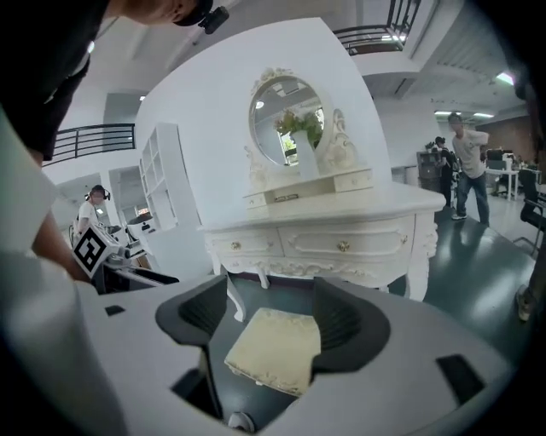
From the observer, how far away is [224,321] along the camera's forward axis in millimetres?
782

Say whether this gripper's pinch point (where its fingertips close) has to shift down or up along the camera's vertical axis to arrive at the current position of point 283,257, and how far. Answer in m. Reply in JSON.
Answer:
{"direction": "down", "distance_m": 0.101}

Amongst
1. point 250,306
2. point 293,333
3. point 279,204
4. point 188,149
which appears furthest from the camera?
point 188,149

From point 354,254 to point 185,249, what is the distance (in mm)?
1443

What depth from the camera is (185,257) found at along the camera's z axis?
1.166 metres

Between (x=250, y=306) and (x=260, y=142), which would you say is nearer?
(x=260, y=142)

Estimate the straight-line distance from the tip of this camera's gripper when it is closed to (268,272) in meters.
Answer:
1.107

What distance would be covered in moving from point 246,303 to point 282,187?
1.002 m

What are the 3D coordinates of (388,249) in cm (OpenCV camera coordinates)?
(29.7, 8.5, 25.5)

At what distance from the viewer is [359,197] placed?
0.495 m

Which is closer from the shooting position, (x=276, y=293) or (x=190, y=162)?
(x=276, y=293)

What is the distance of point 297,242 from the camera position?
40.7 centimetres

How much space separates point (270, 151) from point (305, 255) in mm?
652

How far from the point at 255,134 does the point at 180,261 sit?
1352 mm

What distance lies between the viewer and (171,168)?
1.082m

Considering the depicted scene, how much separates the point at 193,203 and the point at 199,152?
558mm

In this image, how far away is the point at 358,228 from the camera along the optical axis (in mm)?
286

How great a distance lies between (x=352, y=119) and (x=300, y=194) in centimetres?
48.4

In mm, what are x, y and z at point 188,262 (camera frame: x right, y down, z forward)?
(-886, 501, 1181)

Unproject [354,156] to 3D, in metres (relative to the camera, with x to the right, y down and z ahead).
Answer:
(0.416, -0.299, 0.549)

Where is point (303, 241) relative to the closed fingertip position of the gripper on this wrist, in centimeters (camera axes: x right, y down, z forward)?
(10.6, 2.8, 28.7)

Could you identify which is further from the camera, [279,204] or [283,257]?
[279,204]

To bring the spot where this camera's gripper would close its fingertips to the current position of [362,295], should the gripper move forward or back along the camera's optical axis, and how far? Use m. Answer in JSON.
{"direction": "back", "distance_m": 0.056}

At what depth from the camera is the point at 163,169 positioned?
1.013m

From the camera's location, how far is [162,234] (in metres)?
0.989

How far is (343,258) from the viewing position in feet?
1.101

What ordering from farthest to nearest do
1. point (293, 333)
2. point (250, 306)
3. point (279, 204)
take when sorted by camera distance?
point (250, 306) > point (279, 204) > point (293, 333)
